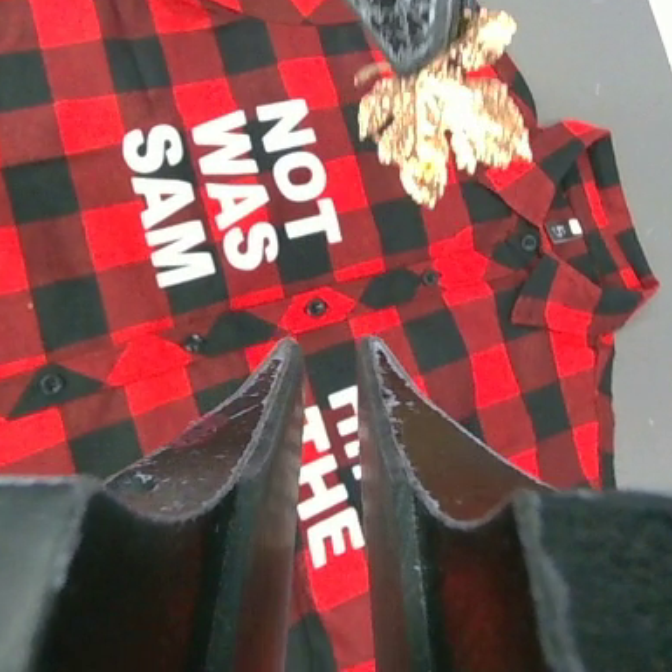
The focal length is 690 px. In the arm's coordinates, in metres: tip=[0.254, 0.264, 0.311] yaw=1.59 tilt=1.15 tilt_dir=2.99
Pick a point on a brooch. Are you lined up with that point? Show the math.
Brooch: pixel (447, 114)
Going straight down, the gripper lands at: (165, 401)
Gap right in the picture ~ 0.015 m
Gap up in the picture ~ 0.047 m
Picture right, in the arm's axes = (cos(yaw), sin(yaw)) = (cos(1.59), sin(1.59)) = (-0.019, 1.000)
Picture up, in the arm's axes = (-sin(yaw), cos(yaw)) = (-1.000, -0.019)
Move = gap right * picture right + gap up * picture up = 0.015 * (-0.019, 1.000) + 0.047 * (-1.000, -0.019) = (-0.047, 0.014) m
Target = tip + move = (0.254, 0.264) + (-0.047, 0.014) = (0.207, 0.278) m
Distance to move = sqrt((-0.047)**2 + 0.014**2) = 0.049 m
Lined up (within 0.02 m)? 0.049 >= 0.02, so no
